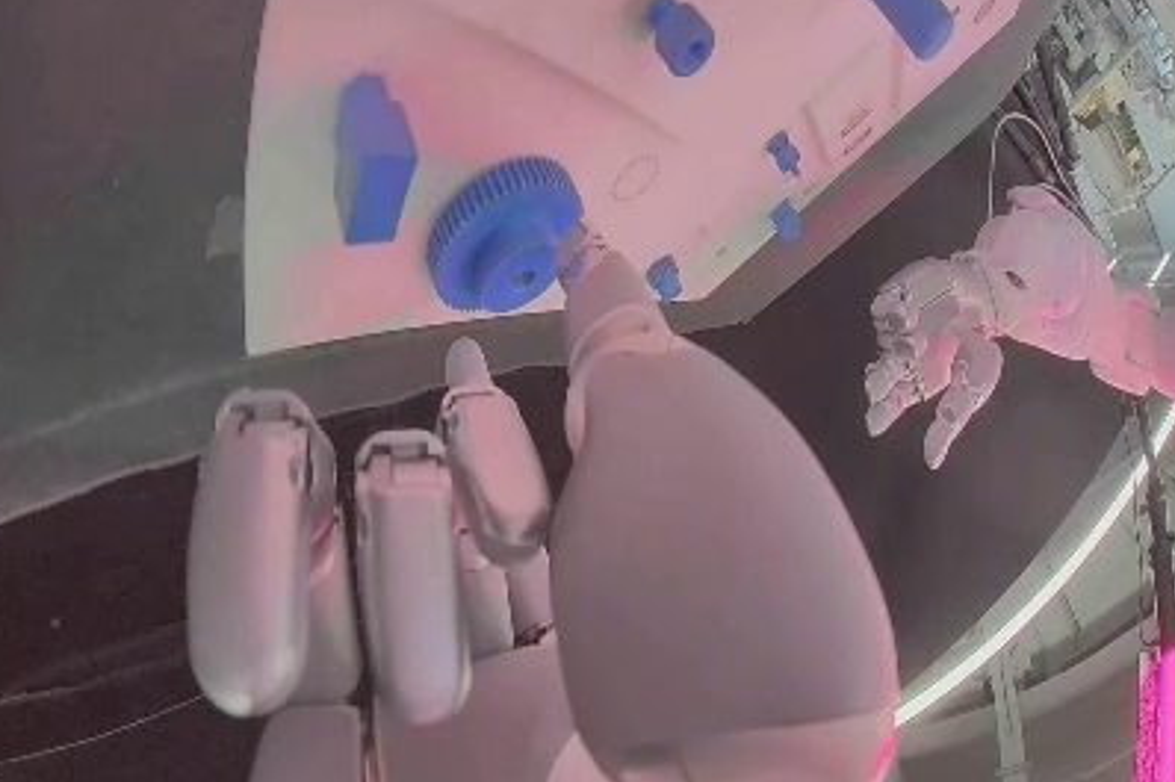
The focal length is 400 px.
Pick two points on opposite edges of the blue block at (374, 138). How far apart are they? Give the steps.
Real span ≈ 3.2 cm
Opposite edges: (374, 75), (374, 243)
Span in pixels = 243 - 75 = 168 px
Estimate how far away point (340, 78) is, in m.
0.066
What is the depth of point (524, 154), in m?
0.119
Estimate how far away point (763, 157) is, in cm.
20.4
